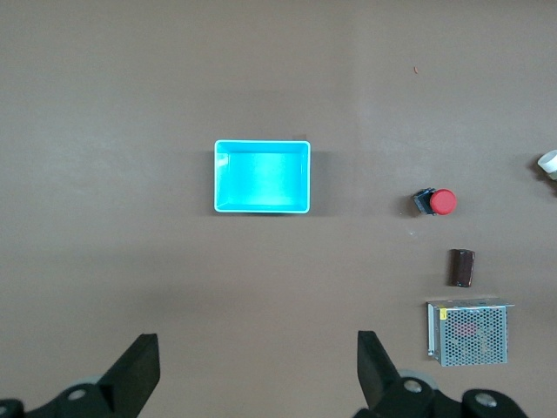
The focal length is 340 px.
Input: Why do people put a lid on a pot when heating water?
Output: A lid traps heat, so the water boils faster.
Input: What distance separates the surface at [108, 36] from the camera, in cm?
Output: 56
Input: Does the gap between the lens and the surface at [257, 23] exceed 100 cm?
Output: no
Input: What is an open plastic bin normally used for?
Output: It is normally used for holding or sorting small items.
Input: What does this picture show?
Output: A robot gripper's two black fingers reach in over a plain grey-brown surface with an open bright blue bin and a few small objects scattered to its right.
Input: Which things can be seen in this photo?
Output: There is a bright blue bin, a red push button, a small dark block, a perforated metal box, part of a white object and two black gripper fingers.
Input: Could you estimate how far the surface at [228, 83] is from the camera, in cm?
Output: 57
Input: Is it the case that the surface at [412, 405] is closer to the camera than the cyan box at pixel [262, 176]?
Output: yes
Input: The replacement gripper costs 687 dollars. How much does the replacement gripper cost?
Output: The replacement gripper costs 687 dollars.
